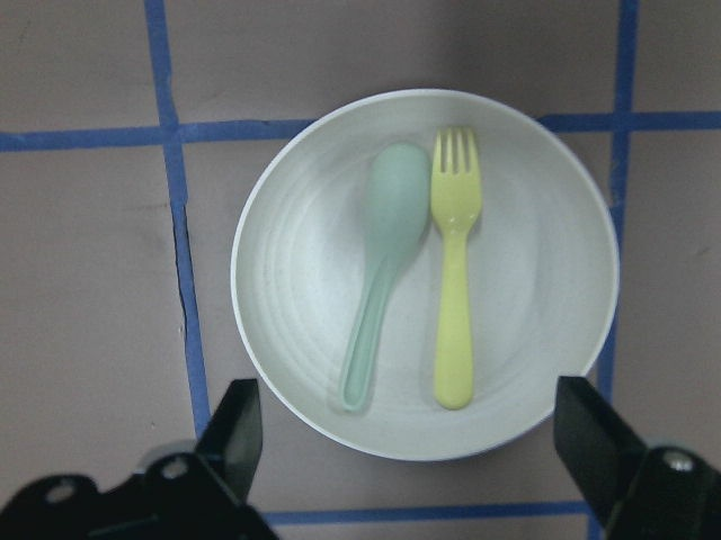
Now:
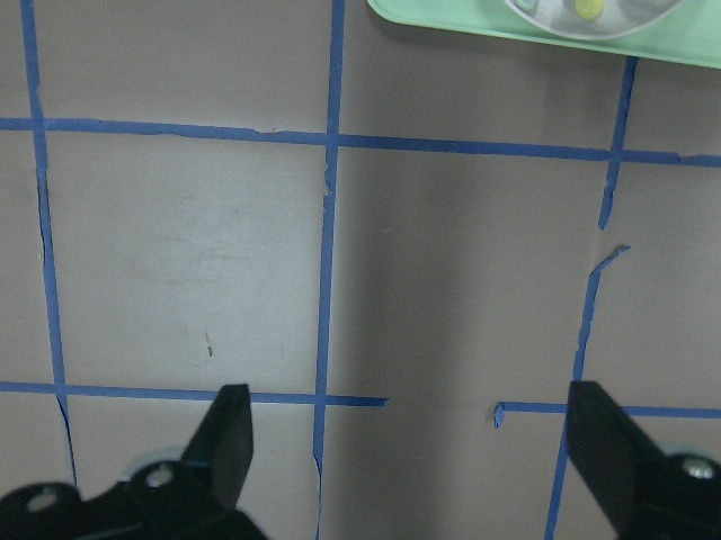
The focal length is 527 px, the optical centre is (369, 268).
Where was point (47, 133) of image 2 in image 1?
[185, 147]
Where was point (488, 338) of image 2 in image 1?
out of view
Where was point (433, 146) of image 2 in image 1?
out of view
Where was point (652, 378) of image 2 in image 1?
out of view
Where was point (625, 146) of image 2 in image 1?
out of view
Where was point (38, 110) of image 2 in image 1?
[171, 113]
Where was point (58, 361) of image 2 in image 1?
hidden
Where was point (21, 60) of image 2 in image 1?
[143, 36]
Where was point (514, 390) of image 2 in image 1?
out of view
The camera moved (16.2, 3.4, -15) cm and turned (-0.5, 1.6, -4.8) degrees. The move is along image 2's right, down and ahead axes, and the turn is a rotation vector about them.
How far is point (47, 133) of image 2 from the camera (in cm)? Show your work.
Match in image 1: (185, 147)
Lens distortion: small
Without the rotation = (185, 147) rotated by (0.5, -1.6, 4.8) degrees = (179, 125)
Shift in x = 179 - 47 = 132 px
Pixels from centre = 179 - 369 = -190 px
Depth = (focal length * move right - pixels from centre * move ahead) / shift = (527 * 16.2 - (-190) * (-15)) / 132 = (8537.4 - 2850) / 132 = 5687.4 / 132 = 43.1 cm
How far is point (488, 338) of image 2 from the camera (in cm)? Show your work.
Match in image 1: out of view, so can't triangulate
Depth by eye ~ 48.1 cm
